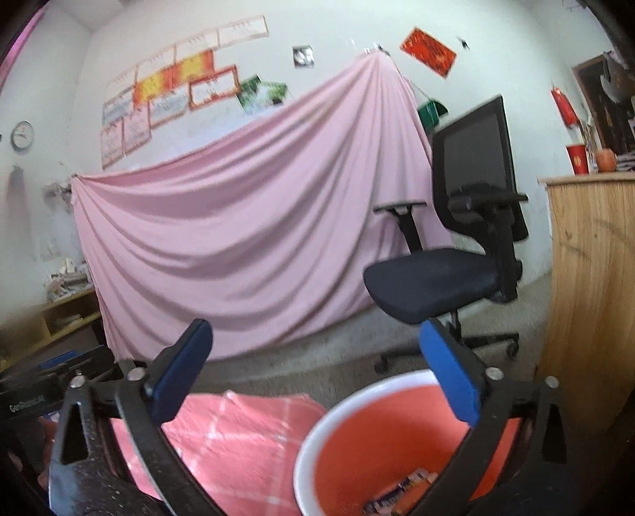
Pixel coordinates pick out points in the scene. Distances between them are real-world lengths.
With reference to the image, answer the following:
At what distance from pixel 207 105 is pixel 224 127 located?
179 millimetres

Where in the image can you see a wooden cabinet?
[591,278]

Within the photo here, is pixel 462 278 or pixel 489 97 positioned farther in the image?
pixel 489 97

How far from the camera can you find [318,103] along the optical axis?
0.96 m

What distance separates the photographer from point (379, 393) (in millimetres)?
298

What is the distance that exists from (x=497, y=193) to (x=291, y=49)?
121.3 cm

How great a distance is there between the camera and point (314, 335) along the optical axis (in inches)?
44.41

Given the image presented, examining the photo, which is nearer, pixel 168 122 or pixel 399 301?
pixel 399 301

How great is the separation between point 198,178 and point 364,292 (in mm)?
892

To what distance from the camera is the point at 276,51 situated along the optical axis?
0.95 m

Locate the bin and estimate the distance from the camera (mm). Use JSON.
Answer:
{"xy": [357, 449], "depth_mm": 258}

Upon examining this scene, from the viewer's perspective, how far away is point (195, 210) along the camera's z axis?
98.9 centimetres

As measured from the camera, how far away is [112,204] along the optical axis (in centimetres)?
93.2

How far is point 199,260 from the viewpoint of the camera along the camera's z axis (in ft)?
3.21

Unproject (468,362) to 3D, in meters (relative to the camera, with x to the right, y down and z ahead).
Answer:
(0.059, 0.042, 0.072)

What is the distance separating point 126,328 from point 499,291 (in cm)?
151.7

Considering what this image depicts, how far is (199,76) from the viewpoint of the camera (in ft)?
3.12

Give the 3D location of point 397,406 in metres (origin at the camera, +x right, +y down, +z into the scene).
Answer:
(0.123, 0.223, 0.287)

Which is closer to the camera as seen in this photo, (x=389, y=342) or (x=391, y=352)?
(x=391, y=352)
